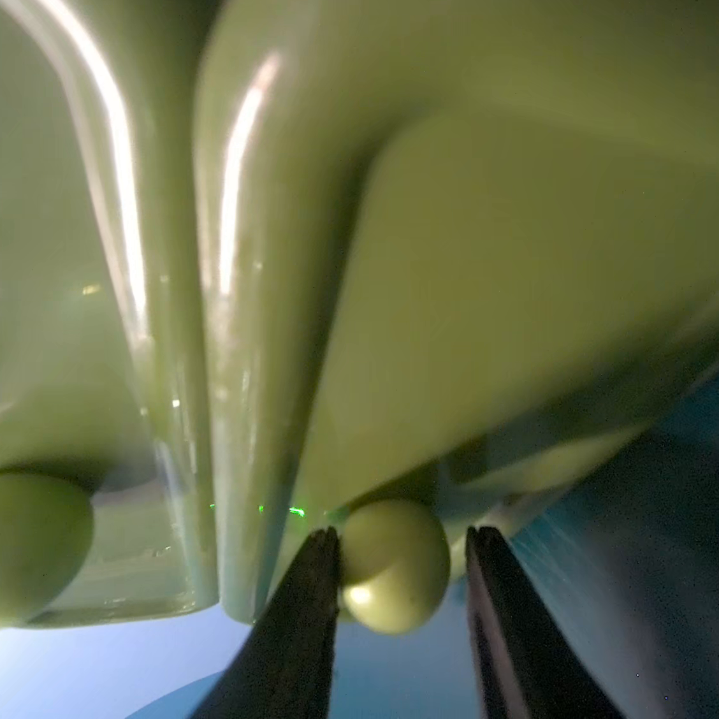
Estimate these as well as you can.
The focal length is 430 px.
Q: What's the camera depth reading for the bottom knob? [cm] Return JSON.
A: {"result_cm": 7.6}
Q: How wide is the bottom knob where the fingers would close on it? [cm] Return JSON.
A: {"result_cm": 2.0}
